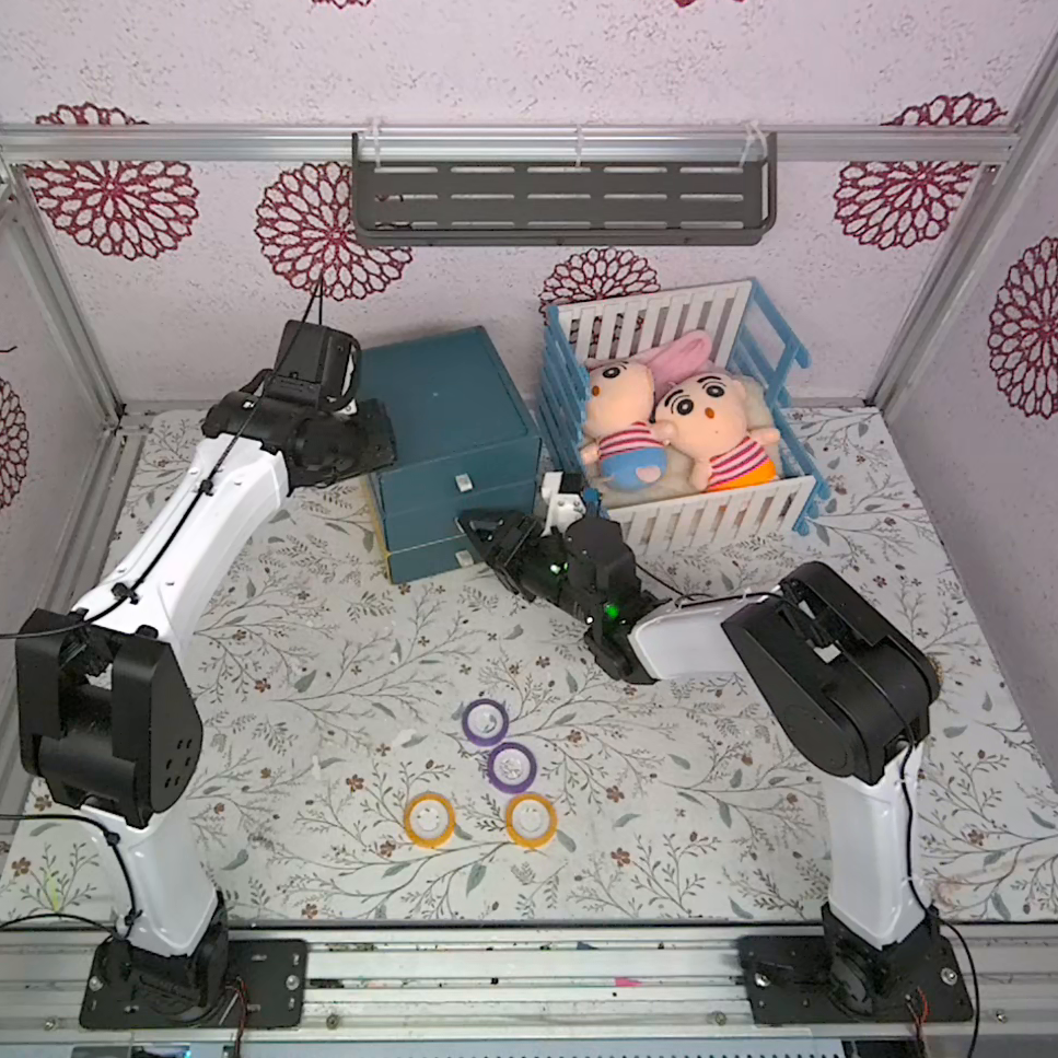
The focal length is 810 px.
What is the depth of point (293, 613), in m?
1.016
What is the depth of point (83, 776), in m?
0.498
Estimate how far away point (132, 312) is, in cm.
114.5
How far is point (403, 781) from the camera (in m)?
0.879
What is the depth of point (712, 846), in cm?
84.0
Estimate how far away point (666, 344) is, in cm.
113.6
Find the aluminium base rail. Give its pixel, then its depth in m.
(639, 981), 0.770 m
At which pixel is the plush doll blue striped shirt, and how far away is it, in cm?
(635, 460), 103.1 cm
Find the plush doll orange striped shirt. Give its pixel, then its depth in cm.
(706, 417), 102.2 cm
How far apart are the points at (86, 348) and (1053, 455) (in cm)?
125.3
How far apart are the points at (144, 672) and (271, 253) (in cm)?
74.9
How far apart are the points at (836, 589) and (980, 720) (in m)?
0.506
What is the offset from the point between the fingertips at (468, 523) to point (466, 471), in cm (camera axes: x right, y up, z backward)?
-0.3, 6.1, 3.8
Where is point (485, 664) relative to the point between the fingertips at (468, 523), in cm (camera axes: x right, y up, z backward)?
2.0, -16.9, -1.4
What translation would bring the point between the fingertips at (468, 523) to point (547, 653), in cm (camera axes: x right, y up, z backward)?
9.5, -15.7, -1.9
